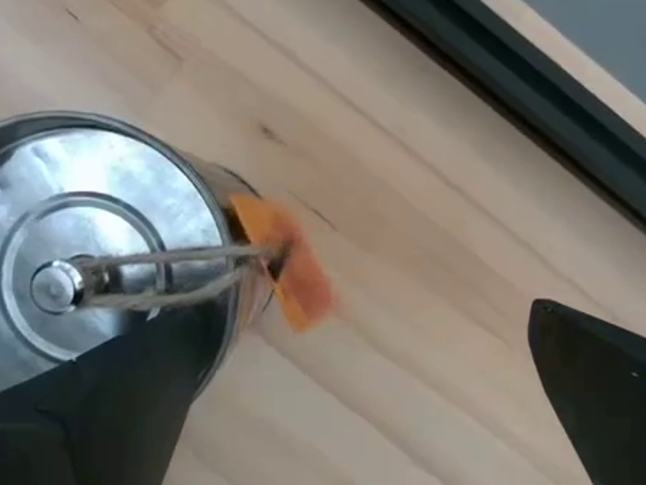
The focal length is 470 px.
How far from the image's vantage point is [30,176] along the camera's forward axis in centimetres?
11.1

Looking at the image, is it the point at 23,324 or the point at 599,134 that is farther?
the point at 599,134

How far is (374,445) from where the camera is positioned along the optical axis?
0.194 metres

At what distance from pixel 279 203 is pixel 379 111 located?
0.054 m

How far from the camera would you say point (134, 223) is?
0.111 metres

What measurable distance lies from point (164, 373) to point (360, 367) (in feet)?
0.390

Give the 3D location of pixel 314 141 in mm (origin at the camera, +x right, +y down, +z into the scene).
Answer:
(-3, -40, 186)

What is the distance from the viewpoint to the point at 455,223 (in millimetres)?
190

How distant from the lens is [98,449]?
2.62 inches

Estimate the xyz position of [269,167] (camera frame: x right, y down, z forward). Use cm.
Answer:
(-2.1, -3.0, 18.6)

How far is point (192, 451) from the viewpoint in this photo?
7.60 inches

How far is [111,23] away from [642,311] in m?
0.248

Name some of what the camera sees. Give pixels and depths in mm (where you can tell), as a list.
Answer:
- orange tag (289, 284)
- silver cup holder (65, 279): 101 mm

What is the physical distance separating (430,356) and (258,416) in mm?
76

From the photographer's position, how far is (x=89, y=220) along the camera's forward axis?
11.2cm

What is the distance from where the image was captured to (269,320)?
0.190 meters

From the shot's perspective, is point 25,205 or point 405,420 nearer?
point 25,205

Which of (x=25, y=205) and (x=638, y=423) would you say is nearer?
(x=638, y=423)
